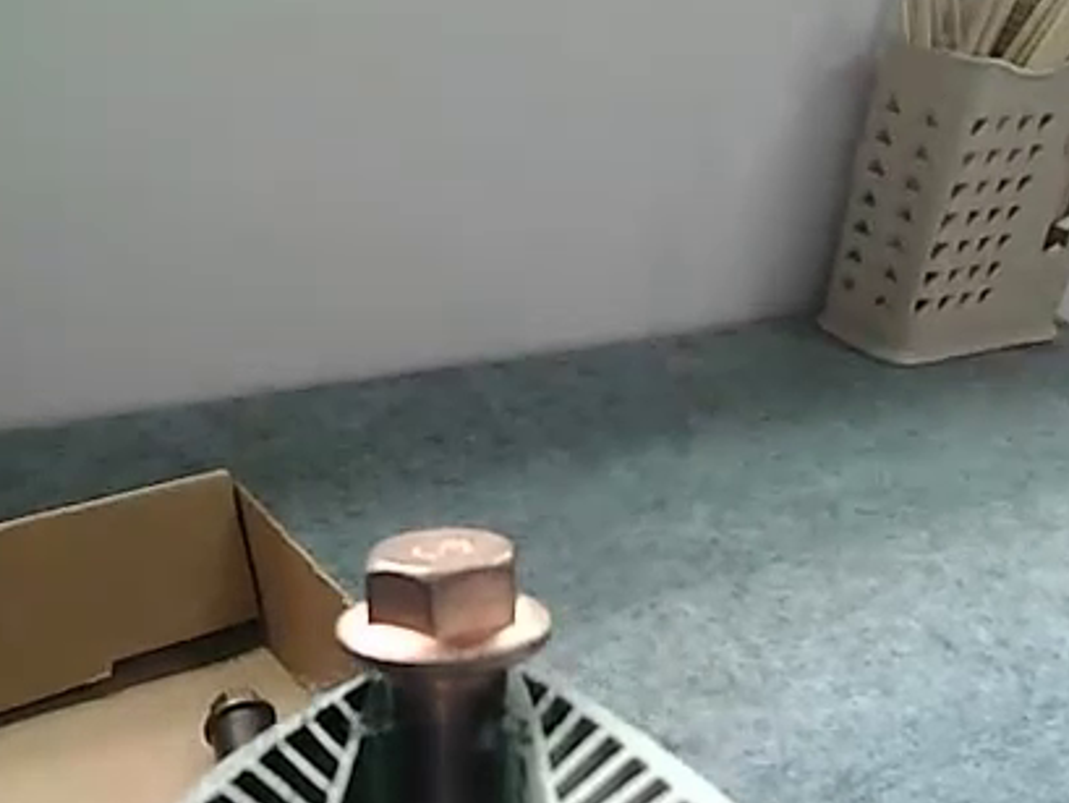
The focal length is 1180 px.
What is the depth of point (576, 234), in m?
0.589
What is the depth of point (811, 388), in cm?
61.4
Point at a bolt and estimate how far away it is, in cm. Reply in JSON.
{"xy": [440, 788], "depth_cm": 11.9}
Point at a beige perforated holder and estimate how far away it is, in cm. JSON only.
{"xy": [963, 197], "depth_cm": 60.3}
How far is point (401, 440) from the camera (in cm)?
51.7
